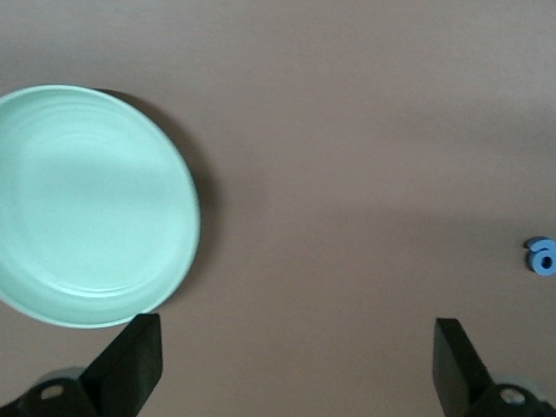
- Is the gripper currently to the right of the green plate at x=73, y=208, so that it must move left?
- yes
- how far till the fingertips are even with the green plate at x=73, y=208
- Along the tool axis, the green plate at x=73, y=208 sits beyond the tool tip by 8.7 in.
